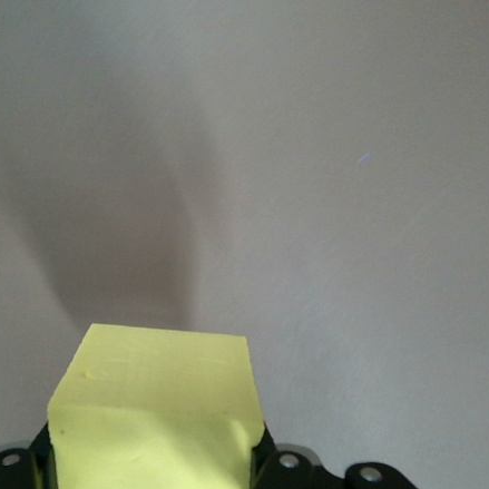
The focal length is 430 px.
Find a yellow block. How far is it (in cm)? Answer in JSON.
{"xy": [156, 426], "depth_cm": 11.7}
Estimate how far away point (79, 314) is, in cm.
24.4
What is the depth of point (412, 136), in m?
0.21
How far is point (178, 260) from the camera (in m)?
0.23
